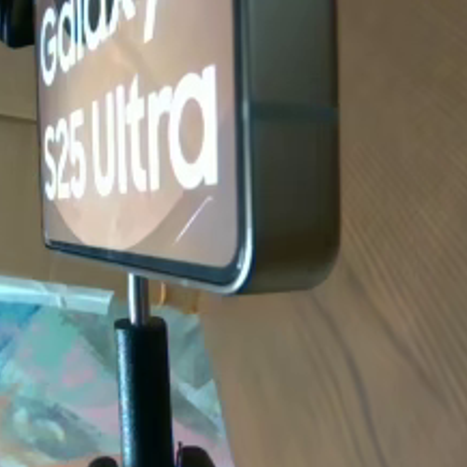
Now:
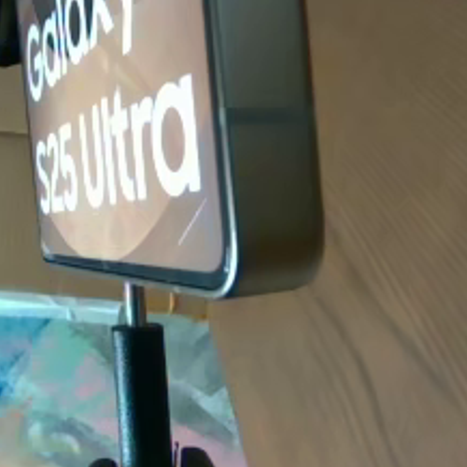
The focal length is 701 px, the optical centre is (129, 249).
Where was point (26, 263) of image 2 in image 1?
[21, 249]
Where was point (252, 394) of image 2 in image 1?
[241, 389]
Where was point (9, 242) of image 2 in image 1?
[4, 227]
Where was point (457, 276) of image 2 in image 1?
[454, 279]
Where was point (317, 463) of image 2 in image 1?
[303, 460]
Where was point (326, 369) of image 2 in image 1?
[316, 366]
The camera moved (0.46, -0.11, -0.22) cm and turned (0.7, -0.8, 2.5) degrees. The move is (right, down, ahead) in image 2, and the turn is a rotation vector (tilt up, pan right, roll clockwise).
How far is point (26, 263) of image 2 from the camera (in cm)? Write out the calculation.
Match in image 1: (21, 249)
Lens distortion: small
Without the rotation = (21, 249) rotated by (-0.7, 0.8, -2.5) degrees = (31, 262)
Parallax in x = 31 − 26 = 5 px, too small to triangulate
Depth by eye ≈ 82.4 cm
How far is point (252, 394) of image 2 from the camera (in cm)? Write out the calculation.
Match in image 1: (241, 389)
Lens distortion: small
Without the rotation = (241, 389) rotated by (-0.7, 0.8, -2.5) degrees = (258, 393)
Parallax in x = 258 − 252 = 6 px, too small to triangulate
Depth by eye ≈ 66.1 cm
